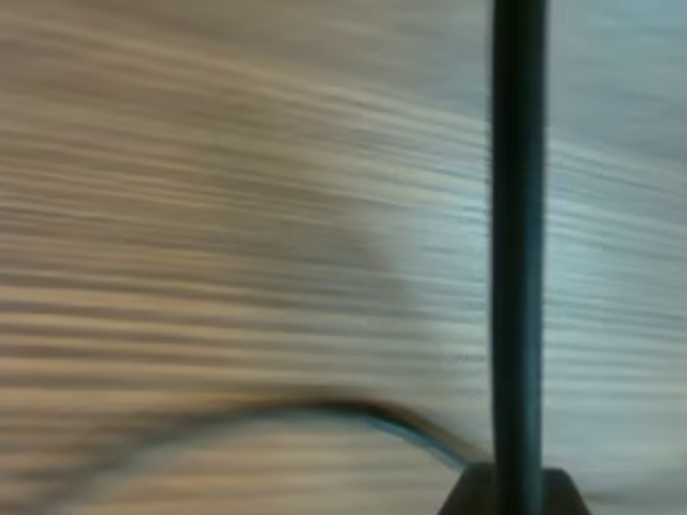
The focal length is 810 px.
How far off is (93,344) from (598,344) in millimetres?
105

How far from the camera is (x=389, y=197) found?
138 millimetres

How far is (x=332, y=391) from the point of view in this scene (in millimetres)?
170

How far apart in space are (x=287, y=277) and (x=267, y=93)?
3.7 cm

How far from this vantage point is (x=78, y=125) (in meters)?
0.118

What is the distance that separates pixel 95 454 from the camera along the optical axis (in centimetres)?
16.6

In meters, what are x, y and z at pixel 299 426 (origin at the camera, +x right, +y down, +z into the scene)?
(-0.008, 0.035, 0.176)

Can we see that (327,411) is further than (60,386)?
Yes

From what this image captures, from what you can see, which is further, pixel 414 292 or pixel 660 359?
pixel 660 359

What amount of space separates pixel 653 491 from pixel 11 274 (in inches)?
7.68

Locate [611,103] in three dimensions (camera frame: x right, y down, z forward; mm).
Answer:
(46, -27, 134)

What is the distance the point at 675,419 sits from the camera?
215mm

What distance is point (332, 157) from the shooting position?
0.427ft

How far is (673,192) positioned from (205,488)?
116 millimetres

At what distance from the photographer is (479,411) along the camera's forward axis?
0.615ft

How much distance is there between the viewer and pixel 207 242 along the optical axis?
0.137 m

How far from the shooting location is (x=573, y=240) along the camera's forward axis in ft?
0.512

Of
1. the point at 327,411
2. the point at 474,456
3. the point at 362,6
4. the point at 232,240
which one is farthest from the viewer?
the point at 474,456

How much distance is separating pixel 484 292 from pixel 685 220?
4.6 cm

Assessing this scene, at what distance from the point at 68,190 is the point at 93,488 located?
0.073 m

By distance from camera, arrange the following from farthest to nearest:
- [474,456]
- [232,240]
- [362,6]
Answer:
[474,456] > [232,240] > [362,6]

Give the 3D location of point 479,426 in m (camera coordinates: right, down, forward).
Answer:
(0.032, 0.040, 0.192)

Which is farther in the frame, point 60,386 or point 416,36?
point 60,386
